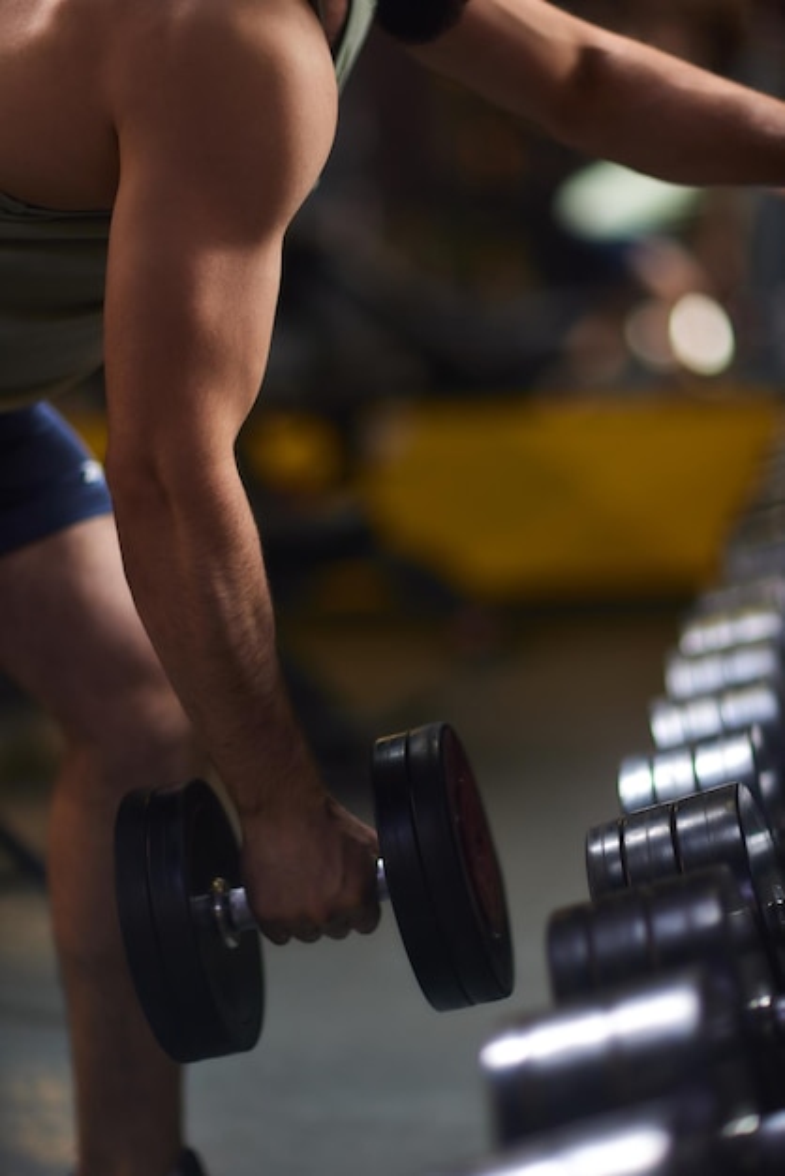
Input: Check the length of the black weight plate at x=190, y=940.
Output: approximately 20 cm
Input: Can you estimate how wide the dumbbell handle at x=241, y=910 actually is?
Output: approximately 3 cm
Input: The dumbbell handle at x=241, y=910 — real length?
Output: approximately 14 cm
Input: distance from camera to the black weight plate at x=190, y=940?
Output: approximately 195 cm
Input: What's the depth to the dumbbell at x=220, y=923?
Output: approximately 198 cm
